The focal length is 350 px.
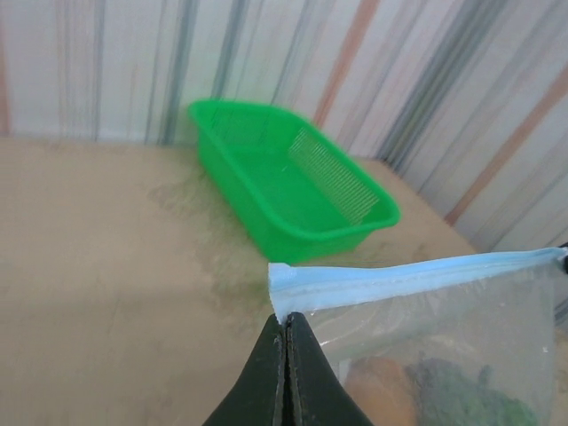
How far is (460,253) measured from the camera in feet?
2.381

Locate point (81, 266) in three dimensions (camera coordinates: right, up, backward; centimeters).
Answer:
(-23.2, -6.5, -39.9)

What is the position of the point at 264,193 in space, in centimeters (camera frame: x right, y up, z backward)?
(-2.9, 3.3, -64.2)

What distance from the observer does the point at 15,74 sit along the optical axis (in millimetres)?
515

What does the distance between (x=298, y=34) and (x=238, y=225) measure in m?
0.401

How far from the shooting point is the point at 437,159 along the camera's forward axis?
0.913 meters

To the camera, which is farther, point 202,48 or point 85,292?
point 202,48

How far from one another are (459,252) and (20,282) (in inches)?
29.46

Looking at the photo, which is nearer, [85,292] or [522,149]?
[85,292]

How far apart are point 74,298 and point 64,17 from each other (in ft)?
1.336

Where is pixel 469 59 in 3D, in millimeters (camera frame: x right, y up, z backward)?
(459, 366, -830)

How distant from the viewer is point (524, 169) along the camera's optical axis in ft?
2.435

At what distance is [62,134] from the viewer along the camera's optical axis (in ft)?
1.951

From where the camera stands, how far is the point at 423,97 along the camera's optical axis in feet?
3.006

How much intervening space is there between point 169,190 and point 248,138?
237 mm

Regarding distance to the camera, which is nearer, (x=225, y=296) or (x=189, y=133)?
(x=225, y=296)

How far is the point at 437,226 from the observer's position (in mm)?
783

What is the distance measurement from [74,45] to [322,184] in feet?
1.559

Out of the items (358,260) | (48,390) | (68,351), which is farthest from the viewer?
(358,260)

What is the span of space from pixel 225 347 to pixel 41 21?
1.697ft

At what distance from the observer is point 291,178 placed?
0.711 m

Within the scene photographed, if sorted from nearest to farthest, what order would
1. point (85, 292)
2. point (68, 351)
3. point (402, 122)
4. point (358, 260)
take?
1. point (68, 351)
2. point (85, 292)
3. point (358, 260)
4. point (402, 122)

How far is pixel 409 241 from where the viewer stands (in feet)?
2.268
